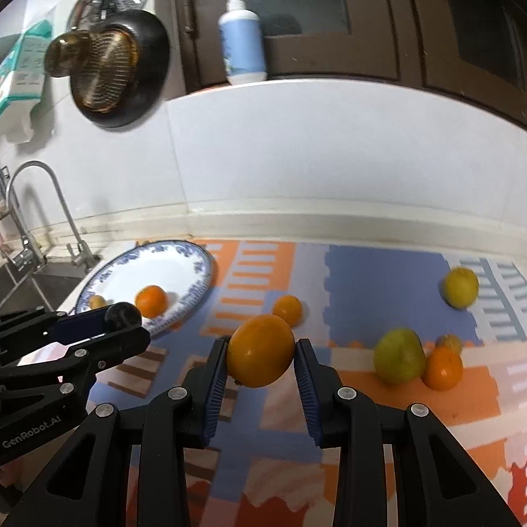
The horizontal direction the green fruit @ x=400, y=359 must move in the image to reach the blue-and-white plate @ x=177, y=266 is left.
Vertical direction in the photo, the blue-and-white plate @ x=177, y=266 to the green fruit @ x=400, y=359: down.
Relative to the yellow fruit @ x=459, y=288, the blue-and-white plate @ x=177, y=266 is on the left in the image.
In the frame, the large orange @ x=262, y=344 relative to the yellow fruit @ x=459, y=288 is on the left.
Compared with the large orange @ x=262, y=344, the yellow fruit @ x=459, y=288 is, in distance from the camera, farther.
